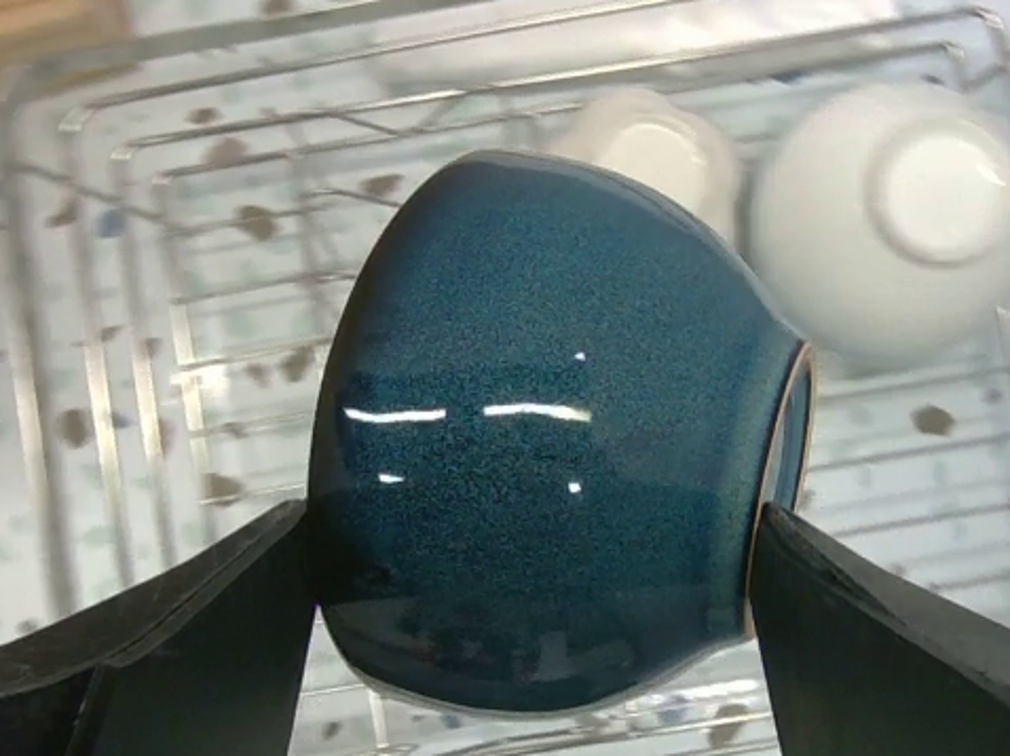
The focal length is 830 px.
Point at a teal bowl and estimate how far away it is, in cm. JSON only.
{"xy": [563, 404], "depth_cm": 12.4}
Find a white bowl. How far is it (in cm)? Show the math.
Pixel: (892, 227)
Endpoints: (820, 108), (965, 334)
Apparent span = √((965 - 820)² + (334 - 108)²) = 269 px
Real span ≈ 10.5 cm
Distance from the camera = focal length × real span / apparent span = 830 × 10.5 / 269 = 32.4 cm
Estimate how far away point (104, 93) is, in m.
0.395
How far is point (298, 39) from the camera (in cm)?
39.6
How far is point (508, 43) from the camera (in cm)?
37.2
